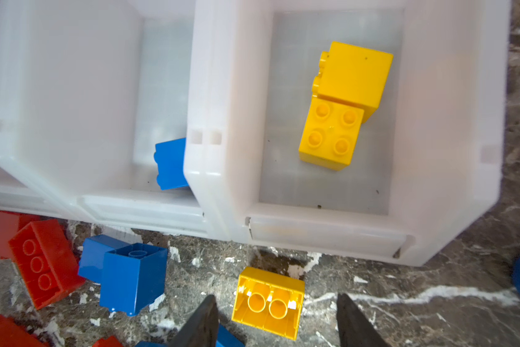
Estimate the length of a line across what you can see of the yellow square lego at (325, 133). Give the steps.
Actual size ≈ 3.1 cm
Opposite edges: (304, 128), (356, 141)
Size in pixels = sqrt((356 - 304)^2 + (141 - 128)^2) = 54 px
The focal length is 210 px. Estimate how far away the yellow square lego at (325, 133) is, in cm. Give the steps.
Depth = focal length * actual size / size in pixels = 210 * 3.1 / 54 = 12.1 cm
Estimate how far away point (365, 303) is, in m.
0.16
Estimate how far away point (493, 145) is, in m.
0.08
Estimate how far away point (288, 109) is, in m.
0.17
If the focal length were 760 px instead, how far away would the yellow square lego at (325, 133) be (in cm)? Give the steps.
Depth = focal length * actual size / size in pixels = 760 * 3.1 / 54 = 43.6 cm
